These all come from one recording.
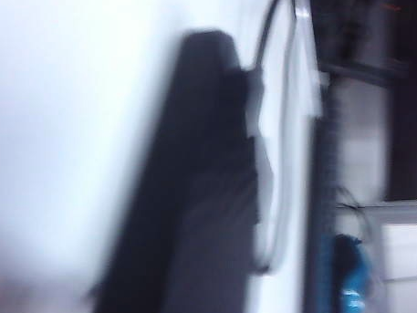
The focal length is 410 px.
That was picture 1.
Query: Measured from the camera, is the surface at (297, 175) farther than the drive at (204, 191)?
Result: yes
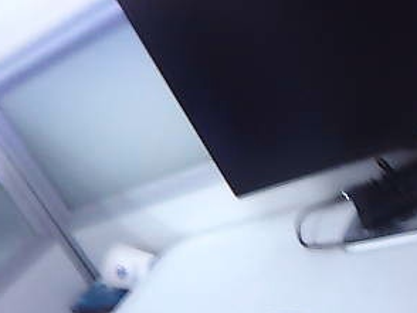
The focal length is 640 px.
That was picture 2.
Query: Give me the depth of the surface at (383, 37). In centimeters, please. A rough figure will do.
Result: 61 cm
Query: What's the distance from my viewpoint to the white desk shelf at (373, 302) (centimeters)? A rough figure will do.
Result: 61 cm
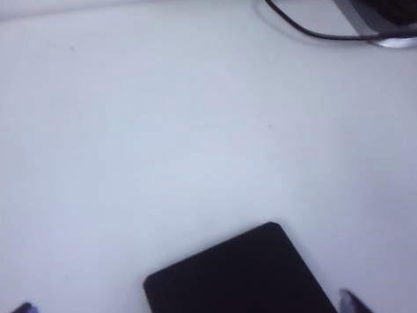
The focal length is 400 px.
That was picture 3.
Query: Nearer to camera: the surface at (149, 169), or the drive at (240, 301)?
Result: the drive at (240, 301)
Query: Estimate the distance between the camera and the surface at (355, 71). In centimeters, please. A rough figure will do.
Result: 33 cm
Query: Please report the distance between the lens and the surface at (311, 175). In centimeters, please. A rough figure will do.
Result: 26 cm
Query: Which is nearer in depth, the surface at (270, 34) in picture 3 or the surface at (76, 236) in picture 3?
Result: the surface at (76, 236) in picture 3
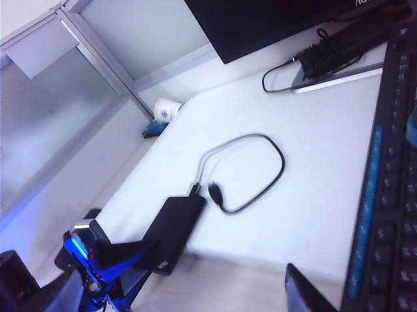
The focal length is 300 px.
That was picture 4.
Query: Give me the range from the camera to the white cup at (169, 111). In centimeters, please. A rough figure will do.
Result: 85 cm
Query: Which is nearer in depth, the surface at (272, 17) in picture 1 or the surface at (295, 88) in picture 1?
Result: the surface at (272, 17) in picture 1
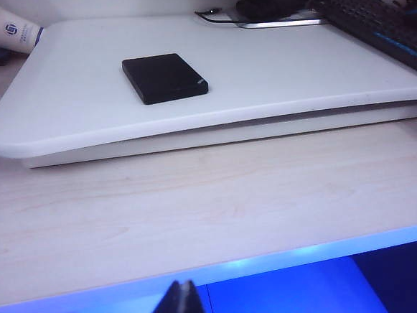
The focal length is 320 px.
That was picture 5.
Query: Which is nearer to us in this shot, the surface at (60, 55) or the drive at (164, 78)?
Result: the drive at (164, 78)
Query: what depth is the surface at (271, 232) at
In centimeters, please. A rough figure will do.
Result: 30 cm
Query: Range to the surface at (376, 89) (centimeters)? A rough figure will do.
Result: 40 cm
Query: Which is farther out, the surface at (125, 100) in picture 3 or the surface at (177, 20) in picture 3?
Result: the surface at (177, 20) in picture 3
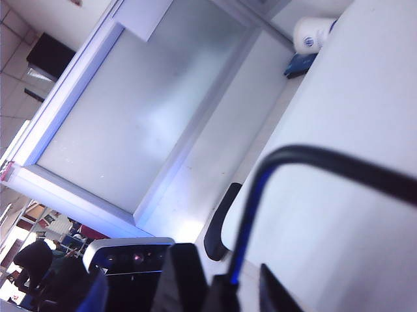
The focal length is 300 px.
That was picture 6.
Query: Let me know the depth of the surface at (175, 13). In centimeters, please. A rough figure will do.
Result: 70 cm
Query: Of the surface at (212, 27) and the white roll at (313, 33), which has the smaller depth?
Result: the white roll at (313, 33)
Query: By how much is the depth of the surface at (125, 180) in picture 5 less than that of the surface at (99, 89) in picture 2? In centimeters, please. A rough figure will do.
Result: 63 cm
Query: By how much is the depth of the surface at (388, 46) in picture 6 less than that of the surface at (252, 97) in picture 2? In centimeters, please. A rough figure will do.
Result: 38 cm
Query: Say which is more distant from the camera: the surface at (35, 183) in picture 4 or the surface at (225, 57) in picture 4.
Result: the surface at (35, 183) in picture 4
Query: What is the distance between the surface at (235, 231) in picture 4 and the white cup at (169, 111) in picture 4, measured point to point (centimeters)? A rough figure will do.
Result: 56 cm
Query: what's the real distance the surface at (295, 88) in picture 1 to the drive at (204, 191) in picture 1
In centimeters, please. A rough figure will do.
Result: 28 cm
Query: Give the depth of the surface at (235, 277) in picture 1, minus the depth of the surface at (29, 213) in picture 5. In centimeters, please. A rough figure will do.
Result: -18 cm
